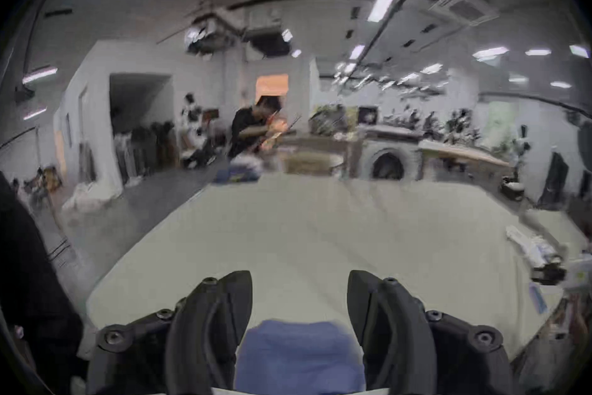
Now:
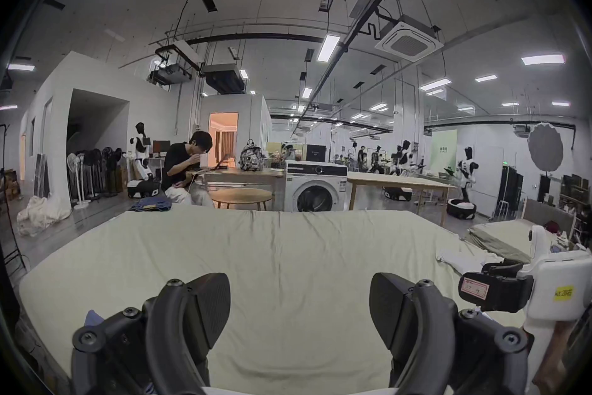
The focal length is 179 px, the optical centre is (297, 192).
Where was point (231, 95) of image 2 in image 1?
[278, 57]
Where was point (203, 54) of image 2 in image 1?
[243, 19]
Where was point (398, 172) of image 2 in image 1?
[453, 141]
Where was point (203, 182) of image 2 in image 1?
[273, 147]
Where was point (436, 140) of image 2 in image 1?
[491, 111]
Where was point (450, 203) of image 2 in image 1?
[502, 181]
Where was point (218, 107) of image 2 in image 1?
[265, 71]
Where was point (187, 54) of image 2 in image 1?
[226, 20]
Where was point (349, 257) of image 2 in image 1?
[446, 228]
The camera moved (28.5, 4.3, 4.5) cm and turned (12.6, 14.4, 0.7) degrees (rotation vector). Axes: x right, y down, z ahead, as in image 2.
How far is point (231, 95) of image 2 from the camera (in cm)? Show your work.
Match in image 1: (278, 57)
Lens distortion: too large to triangulate
Estimated depth ≈ 579.8 cm
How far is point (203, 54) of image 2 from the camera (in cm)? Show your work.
Match in image 1: (243, 19)
Lens distortion: too large to triangulate
Estimated depth ≈ 430.7 cm
